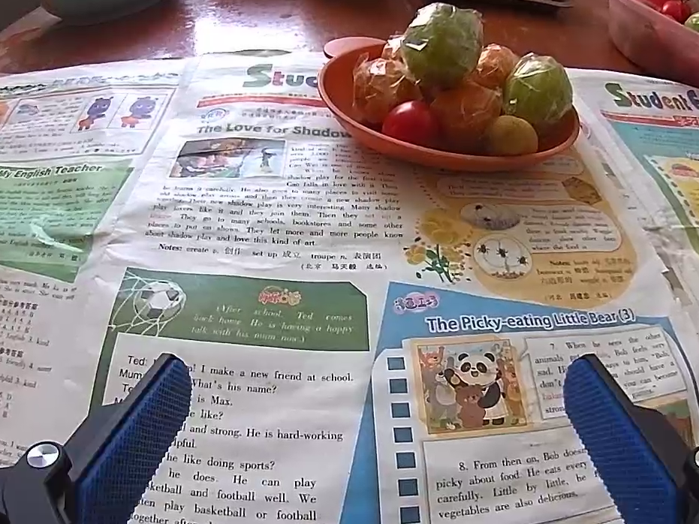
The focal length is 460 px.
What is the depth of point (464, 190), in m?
0.24
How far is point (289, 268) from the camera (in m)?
0.20
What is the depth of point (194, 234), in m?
0.20
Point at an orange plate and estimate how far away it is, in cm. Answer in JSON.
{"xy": [339, 70], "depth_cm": 27.2}
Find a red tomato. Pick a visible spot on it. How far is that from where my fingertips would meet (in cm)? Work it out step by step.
Where the fingertips would meet: at (374, 357), depth: about 13.1 cm
Red tomato: at (411, 121), depth: about 23.1 cm
Forward = object depth - fingertip depth = 23.1 - 13.1 = 10.0 cm
Right of the fingertips: about 1.8 cm
Down from the fingertips: about -9.4 cm
Straight-line distance = sqrt(forward^2 + right^2 + down^2) = sqrt(10.0^2 + 1.8^2 + (-9.4)^2) = 13.8 cm
